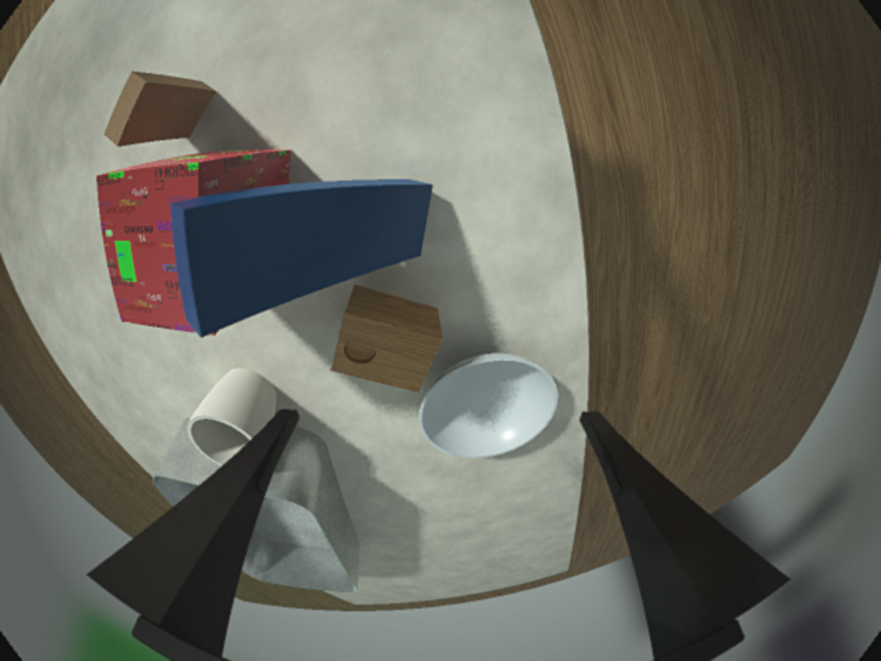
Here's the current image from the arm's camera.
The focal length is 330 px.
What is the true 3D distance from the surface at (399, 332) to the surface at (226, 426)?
approximately 239 millimetres
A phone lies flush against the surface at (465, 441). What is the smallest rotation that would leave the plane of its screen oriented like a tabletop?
approximately 58°
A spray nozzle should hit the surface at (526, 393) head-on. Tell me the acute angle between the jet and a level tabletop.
approximately 52°
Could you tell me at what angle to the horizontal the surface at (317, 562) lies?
approximately 90°
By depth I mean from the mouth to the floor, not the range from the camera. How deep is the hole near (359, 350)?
approximately 5 millimetres
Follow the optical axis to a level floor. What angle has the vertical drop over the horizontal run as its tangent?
approximately 58°
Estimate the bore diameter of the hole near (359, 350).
approximately 25 millimetres
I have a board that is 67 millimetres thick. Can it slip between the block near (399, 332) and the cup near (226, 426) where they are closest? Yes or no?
yes
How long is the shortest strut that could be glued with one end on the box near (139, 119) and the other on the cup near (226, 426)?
approximately 223 millimetres
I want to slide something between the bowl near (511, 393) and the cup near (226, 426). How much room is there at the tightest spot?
approximately 149 millimetres
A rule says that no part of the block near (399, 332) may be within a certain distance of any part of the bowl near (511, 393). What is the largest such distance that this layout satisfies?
approximately 11 millimetres
